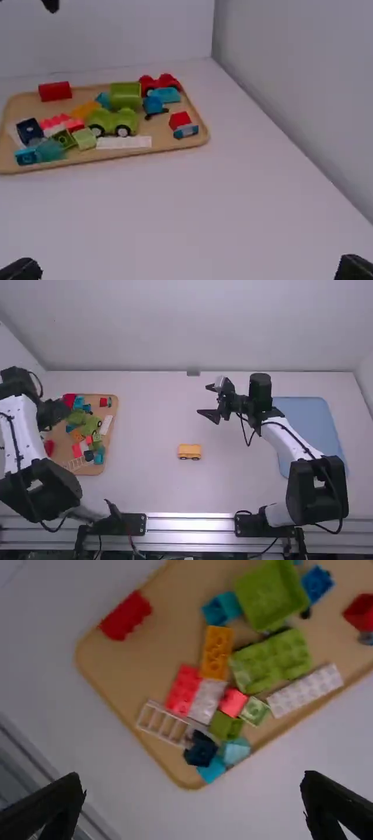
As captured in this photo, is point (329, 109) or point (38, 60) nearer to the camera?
point (329, 109)

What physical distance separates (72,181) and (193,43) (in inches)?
21.81

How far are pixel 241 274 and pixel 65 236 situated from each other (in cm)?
23.1

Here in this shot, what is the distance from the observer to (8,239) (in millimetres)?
393

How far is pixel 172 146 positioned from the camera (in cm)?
55.6

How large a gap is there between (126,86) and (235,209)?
35.5cm

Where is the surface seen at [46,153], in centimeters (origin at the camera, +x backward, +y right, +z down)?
(-50.6, -22.8, 2.2)

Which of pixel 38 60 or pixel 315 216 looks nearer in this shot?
pixel 315 216

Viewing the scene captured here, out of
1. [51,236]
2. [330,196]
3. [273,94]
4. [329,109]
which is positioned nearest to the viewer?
[51,236]

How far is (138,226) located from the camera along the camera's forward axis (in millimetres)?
417

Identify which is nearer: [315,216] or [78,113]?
[315,216]

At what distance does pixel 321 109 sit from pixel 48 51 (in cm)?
63.8

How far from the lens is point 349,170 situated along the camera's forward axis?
49.5 cm

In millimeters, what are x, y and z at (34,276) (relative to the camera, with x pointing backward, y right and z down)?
(-90, -45, 41)

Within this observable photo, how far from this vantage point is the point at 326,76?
52.3 cm

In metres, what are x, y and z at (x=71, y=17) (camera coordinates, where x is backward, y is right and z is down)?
(-0.750, -0.272, -0.289)

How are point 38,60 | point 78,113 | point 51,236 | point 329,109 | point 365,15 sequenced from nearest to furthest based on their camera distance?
point 51,236 < point 365,15 < point 329,109 < point 78,113 < point 38,60

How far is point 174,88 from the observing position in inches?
27.62

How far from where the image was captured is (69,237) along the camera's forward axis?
0.399 m

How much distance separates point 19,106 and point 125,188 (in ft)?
1.161

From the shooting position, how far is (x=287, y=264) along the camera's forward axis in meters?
0.377

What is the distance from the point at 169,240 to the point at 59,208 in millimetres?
167

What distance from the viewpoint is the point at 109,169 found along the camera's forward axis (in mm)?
510
